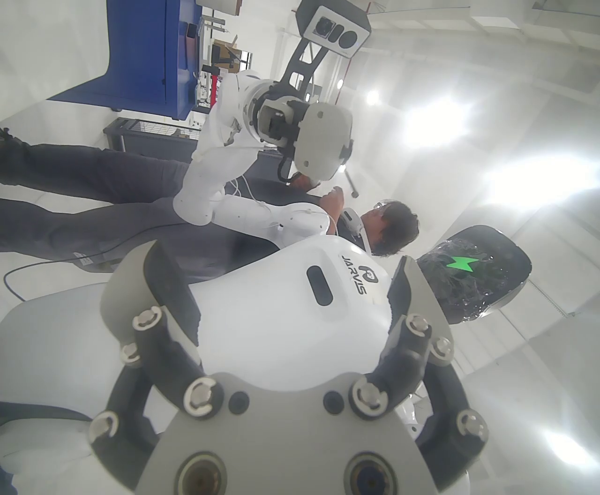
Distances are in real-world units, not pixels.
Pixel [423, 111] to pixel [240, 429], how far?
5.86 m
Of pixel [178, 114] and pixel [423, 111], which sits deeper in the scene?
pixel [423, 111]
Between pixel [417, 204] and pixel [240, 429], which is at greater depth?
pixel [417, 204]
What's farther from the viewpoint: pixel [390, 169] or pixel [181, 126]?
pixel [390, 169]
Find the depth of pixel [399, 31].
4.65 m
